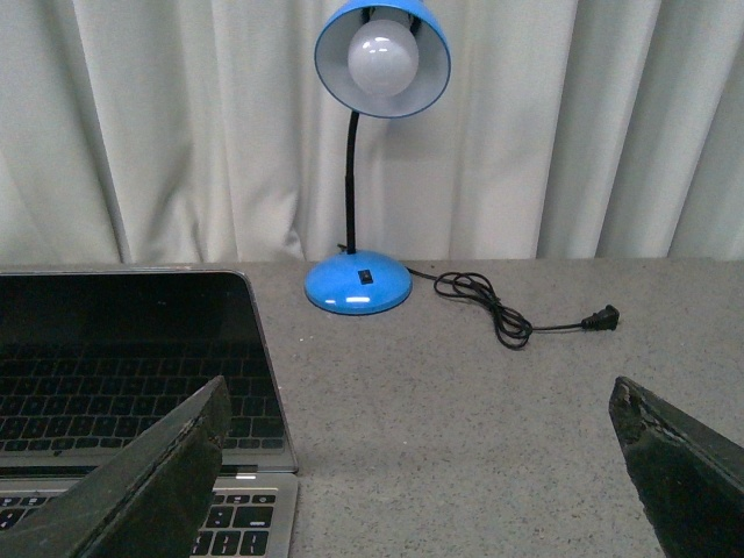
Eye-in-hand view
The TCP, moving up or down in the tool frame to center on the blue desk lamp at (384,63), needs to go 3.8 centimetres up.
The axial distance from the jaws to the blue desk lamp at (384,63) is 33.6 centimetres.
